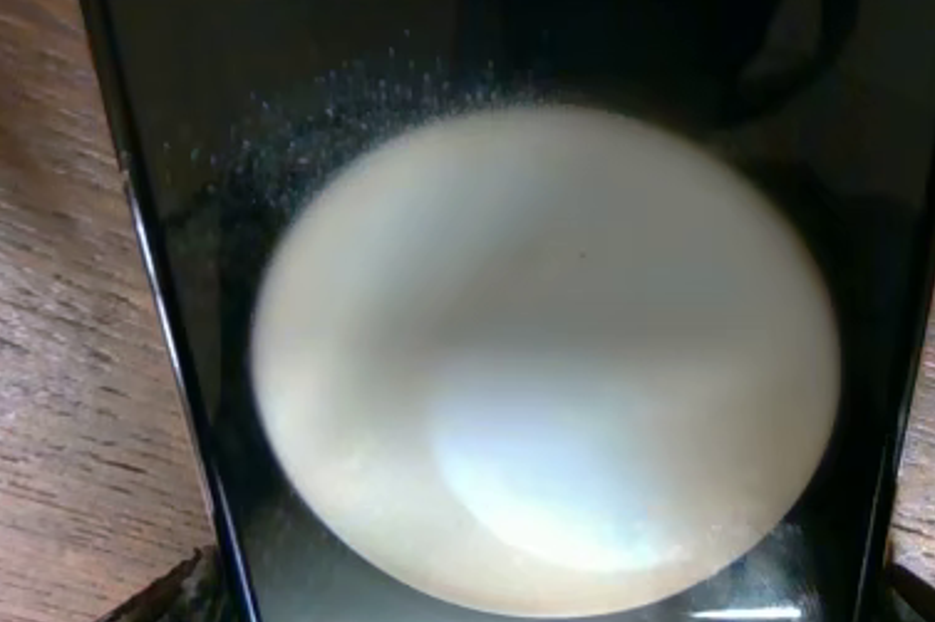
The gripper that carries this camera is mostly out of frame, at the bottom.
jaw tip to the phone seen at (328,6) distance	69 mm
